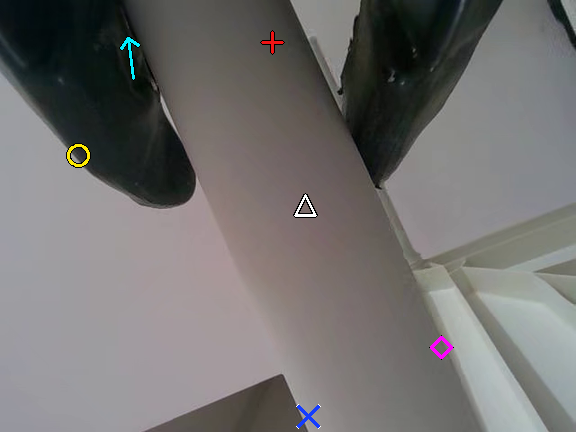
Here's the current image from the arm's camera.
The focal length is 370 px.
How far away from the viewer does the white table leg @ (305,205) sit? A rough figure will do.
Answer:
7 cm.
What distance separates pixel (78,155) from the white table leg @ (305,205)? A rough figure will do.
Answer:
4 cm.
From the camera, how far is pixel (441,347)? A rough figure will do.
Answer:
7 cm.
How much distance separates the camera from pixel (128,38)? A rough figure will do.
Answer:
6 cm.
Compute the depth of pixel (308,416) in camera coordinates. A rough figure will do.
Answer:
8 cm.
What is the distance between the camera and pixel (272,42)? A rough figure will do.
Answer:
7 cm.
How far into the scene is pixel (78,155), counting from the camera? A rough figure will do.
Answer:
7 cm.
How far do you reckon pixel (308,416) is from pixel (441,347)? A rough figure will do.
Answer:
3 cm.
